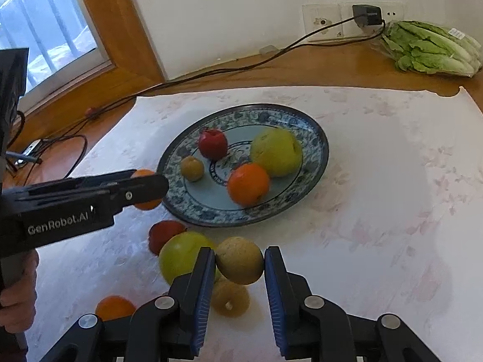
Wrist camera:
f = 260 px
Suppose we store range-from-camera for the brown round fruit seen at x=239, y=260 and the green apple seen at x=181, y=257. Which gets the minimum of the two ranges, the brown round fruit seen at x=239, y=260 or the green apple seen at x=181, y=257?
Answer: the brown round fruit
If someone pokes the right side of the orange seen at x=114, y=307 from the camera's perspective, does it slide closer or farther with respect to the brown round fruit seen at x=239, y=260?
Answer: farther
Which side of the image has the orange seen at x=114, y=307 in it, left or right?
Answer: left
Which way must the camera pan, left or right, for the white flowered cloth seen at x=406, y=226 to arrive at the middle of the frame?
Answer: right
